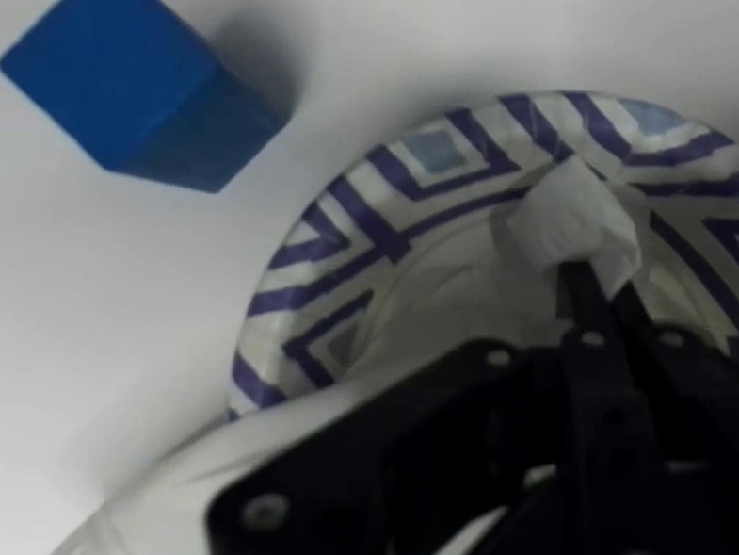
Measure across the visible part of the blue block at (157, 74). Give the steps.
True span: about 3.0 cm
Edges: (85, 151), (197, 33)
Span in the image = sqrt((197 - 85)^2 + (151 - 33)^2) = 163 px
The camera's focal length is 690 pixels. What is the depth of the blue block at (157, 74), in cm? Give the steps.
Distance = focal length * true span / span in the image = 690 * 3.0 / 163 = 12.7 cm
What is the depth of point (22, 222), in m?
0.19
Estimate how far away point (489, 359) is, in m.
0.12
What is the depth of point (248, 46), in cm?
19.4
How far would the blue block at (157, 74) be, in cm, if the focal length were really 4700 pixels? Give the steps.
Distance = focal length * true span / span in the image = 4700 * 3.0 / 163 = 86.5 cm
